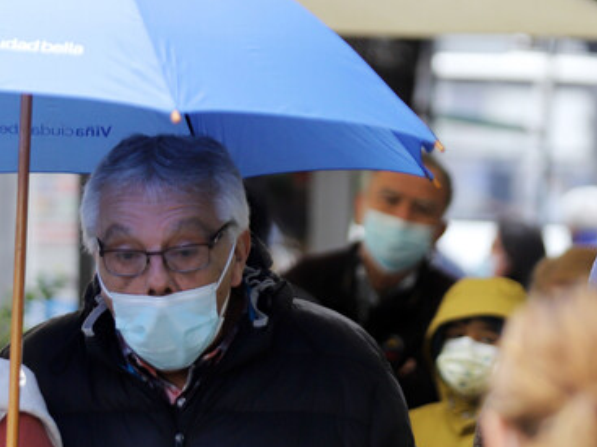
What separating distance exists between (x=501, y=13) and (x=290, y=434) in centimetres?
473

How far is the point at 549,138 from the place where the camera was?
36469mm

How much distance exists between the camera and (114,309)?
6.73m

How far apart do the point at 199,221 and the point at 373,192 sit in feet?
17.0

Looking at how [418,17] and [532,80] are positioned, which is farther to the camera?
[532,80]

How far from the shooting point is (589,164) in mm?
38864

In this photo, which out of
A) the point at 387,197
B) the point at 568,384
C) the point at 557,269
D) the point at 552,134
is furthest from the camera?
the point at 552,134

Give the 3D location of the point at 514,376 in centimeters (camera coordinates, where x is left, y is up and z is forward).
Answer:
(-22, -16, 380)

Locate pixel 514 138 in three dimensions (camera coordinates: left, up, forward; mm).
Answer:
(-2290, 895, 39254)

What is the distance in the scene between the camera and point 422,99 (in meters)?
20.3

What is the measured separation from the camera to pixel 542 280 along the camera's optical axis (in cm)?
983

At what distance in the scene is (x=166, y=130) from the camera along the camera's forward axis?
7822 millimetres

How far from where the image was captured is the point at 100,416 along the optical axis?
22.5ft

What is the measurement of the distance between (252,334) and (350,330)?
0.36m

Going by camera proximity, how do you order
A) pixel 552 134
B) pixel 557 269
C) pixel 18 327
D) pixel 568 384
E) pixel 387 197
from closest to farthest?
pixel 568 384, pixel 18 327, pixel 557 269, pixel 387 197, pixel 552 134

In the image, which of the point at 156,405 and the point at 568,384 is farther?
the point at 156,405

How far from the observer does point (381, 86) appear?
6584mm

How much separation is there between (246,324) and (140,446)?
0.38 metres

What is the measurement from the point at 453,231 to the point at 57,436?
33.0 metres

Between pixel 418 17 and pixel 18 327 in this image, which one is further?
pixel 418 17

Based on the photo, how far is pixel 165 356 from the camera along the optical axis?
22.1 ft

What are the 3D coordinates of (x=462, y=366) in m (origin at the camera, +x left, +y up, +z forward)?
(-0.43, -0.38, 9.79)

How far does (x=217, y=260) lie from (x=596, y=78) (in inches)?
1271
